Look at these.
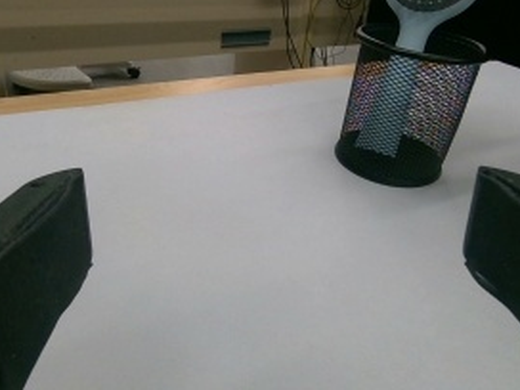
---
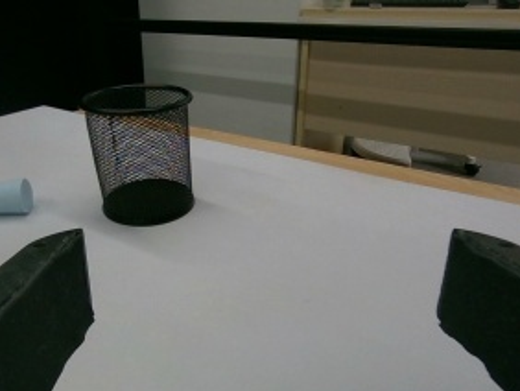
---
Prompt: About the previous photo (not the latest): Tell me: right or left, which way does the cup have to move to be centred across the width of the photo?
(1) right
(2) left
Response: 2

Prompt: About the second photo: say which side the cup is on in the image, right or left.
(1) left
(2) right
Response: 1

